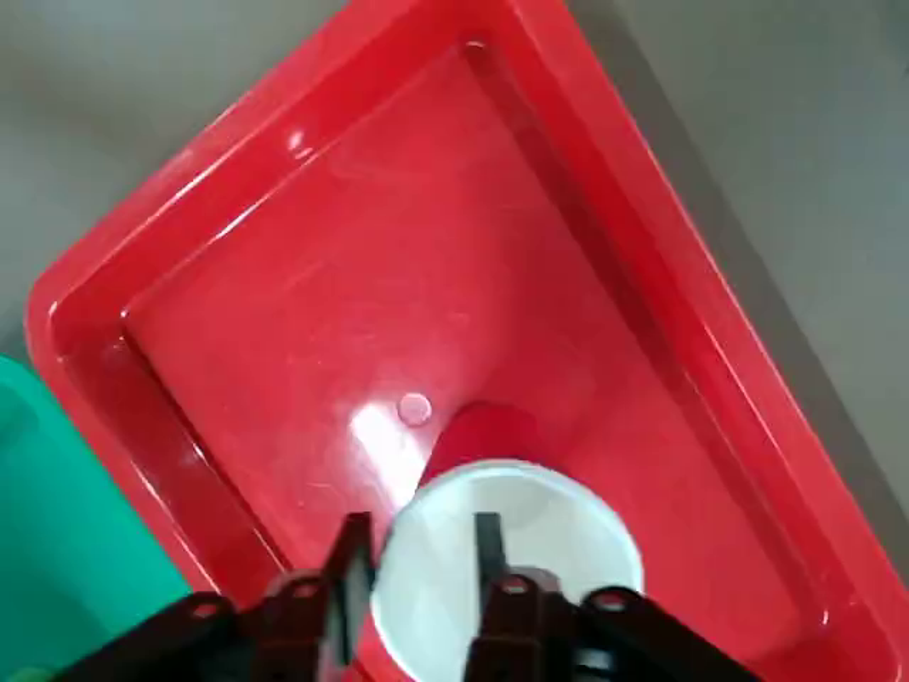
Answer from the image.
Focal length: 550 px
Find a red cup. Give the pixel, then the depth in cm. [568, 533], 13.3 centimetres
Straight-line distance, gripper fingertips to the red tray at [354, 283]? approx. 11.7 centimetres
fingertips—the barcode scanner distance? not in this picture
